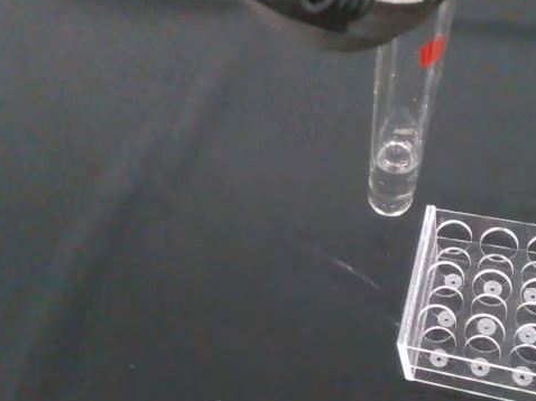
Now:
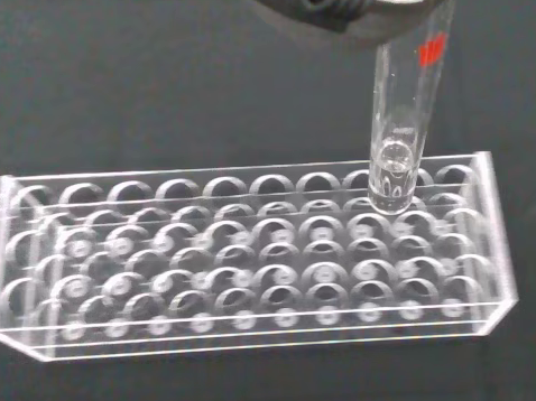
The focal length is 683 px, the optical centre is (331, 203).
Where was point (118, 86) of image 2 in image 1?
[500, 133]
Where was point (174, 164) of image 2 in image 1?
out of view
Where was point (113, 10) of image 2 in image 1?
[503, 59]
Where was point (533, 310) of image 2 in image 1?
out of view
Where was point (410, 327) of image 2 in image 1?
out of view
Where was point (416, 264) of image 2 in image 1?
out of view
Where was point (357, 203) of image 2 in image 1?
out of view
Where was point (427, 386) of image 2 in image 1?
out of view
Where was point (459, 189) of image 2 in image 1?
out of view
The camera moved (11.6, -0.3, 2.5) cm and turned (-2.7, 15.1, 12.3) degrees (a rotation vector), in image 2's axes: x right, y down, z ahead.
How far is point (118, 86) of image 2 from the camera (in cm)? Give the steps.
Same point in image 1: (500, 133)
Lens distortion: small
Without the rotation = (500, 133) rotated by (2.7, -15.1, -12.3) degrees = (297, 88)
Parallax in x = 297 - 118 = 179 px
Pixels from centre = 297 - 331 = -34 px
Depth = (focal length × move right - pixels from centre × move ahead) / parallax = (683 × 11.6 - (-34) × 2.5) / 179 = (7922.8 - (-85)) / 179 = 8007.8 / 179 = 44.7 cm
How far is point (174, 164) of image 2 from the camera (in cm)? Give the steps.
Same point in image 1: out of view, so can't triangulate
Depth by eye ≈ 43.2 cm
